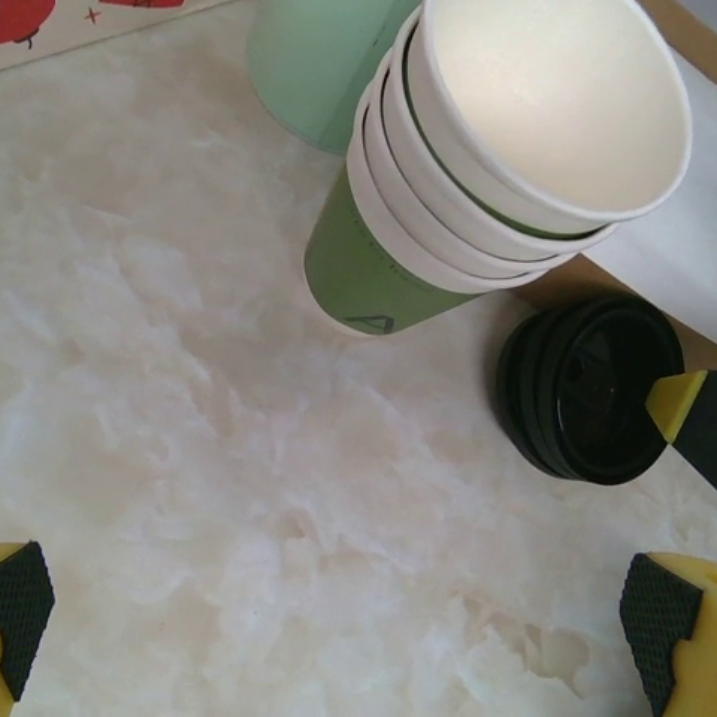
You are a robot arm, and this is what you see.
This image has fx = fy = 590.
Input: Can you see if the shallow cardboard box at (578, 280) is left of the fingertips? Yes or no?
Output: no
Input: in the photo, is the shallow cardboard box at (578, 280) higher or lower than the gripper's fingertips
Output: The shallow cardboard box at (578, 280) is higher in the photo.
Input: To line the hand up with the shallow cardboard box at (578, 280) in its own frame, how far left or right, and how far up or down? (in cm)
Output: Move 12.2 cm to the right and 2.0 cm down.
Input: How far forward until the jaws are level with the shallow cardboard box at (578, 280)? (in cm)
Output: That'd be 21.6 cm.
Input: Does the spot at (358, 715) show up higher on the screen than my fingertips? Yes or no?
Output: No.
